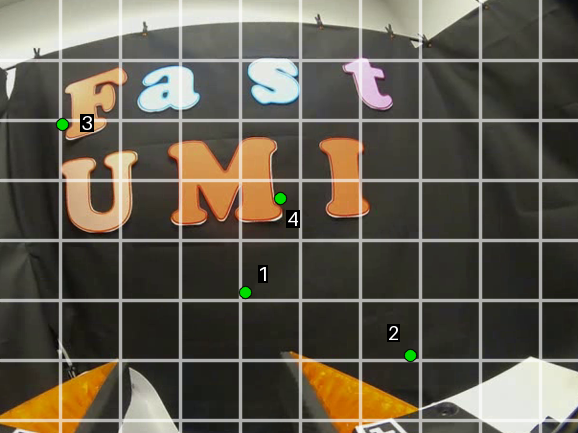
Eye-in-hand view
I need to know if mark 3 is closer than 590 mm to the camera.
nope
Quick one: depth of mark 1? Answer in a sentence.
The distance from the camera to mark 1 is 995 mm.
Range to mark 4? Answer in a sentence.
From where the picture was taken, mark 4 is about 1048 mm away.
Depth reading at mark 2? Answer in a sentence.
Mark 2 has a depth from the camera of 1053 mm.
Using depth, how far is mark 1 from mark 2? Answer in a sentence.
A string stretched from mark 1 to mark 2 would measure 719 mm.
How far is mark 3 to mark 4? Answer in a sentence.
The direct distance between mark 3 and mark 4 works out to 987 mm.
